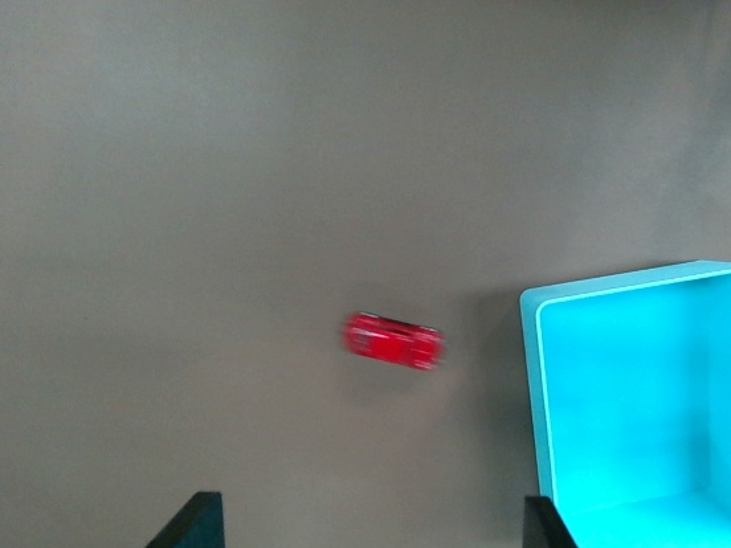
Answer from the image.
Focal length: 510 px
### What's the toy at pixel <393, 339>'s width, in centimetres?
Close to 4.6 centimetres.

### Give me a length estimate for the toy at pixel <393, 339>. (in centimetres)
My estimate is 11.6 centimetres.

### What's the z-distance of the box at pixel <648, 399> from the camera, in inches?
It's roughly 24.6 inches from the lens.

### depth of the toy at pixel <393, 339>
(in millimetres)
About 565 millimetres.

